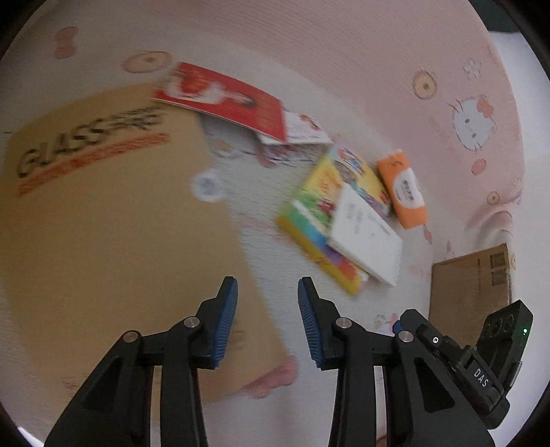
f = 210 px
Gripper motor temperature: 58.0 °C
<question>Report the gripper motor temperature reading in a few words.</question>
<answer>58.0 °C</answer>
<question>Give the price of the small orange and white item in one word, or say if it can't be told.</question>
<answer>Unknown</answer>
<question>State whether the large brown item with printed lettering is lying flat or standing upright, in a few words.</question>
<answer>Lying flat</answer>
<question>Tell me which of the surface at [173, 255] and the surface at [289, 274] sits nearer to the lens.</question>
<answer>the surface at [173, 255]</answer>
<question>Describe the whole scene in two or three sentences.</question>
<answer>A pale surface with cartoon prints holds a large flat brown item with dark lettering and several small, colourful flat items. A brown cardboard-like object is at the right edge. Black gripper parts reach in from the bottom of the view.</answer>
